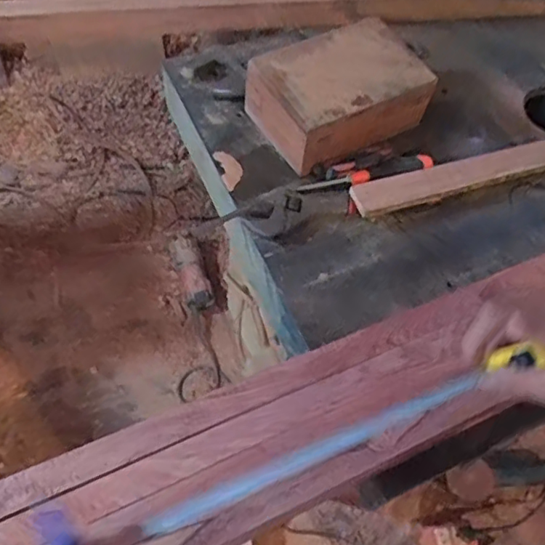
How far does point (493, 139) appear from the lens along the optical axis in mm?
815

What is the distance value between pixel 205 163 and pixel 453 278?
1.169 ft

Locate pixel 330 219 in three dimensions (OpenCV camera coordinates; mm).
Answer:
(73, -67, 709)

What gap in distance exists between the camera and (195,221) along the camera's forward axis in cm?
157.8

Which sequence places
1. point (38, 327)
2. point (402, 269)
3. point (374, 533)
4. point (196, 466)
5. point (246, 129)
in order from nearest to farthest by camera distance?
1. point (196, 466)
2. point (402, 269)
3. point (246, 129)
4. point (374, 533)
5. point (38, 327)

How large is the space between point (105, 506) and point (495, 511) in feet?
3.783

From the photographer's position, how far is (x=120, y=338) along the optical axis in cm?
143.3

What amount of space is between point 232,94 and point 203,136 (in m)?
0.080

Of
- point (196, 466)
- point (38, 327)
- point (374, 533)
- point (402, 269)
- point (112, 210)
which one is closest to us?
point (196, 466)

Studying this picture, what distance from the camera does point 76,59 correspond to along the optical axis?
5.180 ft

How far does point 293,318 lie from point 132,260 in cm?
95.4

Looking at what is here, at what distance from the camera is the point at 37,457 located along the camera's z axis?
4.106ft

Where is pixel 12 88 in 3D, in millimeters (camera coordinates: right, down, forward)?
(-731, -518, 1598)

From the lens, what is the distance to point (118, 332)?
4.725ft

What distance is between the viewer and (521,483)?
4.480ft

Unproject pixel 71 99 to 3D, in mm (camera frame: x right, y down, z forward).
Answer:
(-574, -493, 1621)

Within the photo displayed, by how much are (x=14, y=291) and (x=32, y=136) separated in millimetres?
476

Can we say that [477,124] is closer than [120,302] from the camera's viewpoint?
Yes

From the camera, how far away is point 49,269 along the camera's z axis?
4.823 feet

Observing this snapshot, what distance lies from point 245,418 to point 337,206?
328 millimetres

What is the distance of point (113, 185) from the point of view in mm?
1622

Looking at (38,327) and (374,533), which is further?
(38,327)

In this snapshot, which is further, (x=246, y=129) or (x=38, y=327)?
(x=38, y=327)
